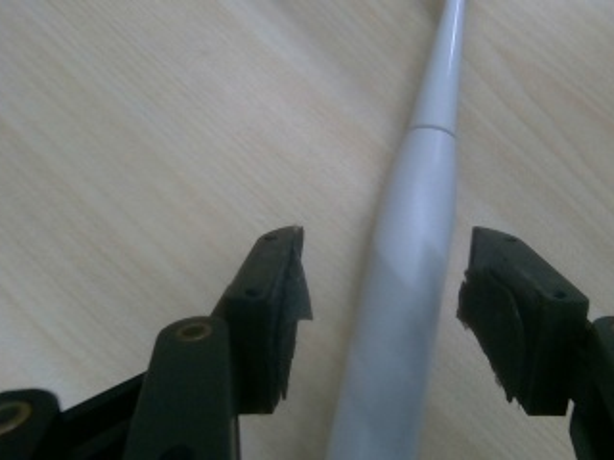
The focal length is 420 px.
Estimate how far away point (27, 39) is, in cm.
14.4
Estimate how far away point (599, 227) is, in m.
0.154
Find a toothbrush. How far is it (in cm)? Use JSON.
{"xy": [378, 409], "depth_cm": 10.6}
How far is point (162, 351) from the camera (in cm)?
6.4
